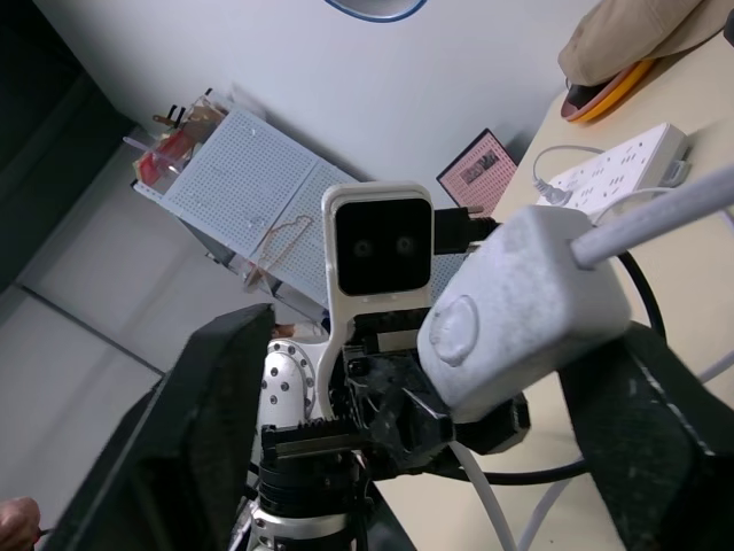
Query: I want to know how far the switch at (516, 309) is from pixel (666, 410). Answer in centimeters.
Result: 2.5 cm
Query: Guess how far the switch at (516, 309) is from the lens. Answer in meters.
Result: 0.070 m
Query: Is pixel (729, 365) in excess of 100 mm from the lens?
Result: yes
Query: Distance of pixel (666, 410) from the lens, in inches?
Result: 2.5 in
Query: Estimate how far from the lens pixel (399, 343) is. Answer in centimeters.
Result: 17.1 cm
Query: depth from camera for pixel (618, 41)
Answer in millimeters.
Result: 559 mm
